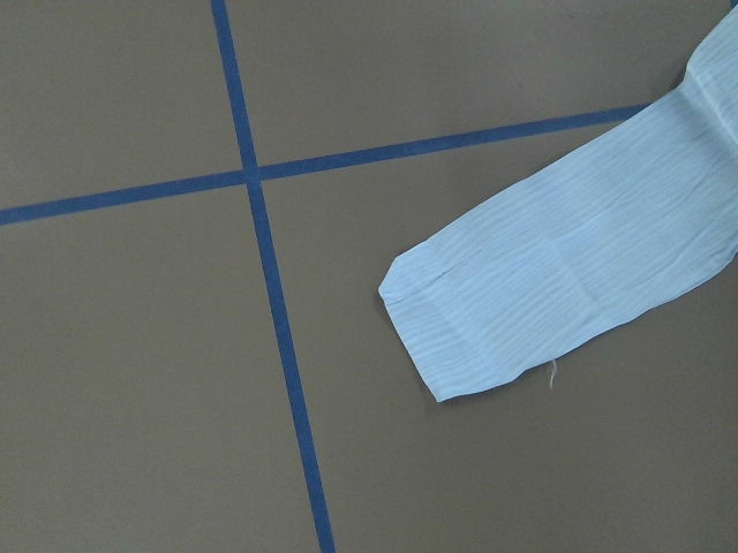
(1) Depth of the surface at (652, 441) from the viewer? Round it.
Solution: ~39 cm
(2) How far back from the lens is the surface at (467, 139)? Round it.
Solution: ~39 cm
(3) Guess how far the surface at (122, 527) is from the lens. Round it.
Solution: ~34 cm
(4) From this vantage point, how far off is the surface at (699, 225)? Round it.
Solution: ~40 cm
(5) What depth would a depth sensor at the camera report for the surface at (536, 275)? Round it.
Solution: ~39 cm
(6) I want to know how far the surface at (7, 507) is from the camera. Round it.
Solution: ~34 cm
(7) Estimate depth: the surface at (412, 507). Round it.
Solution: ~37 cm
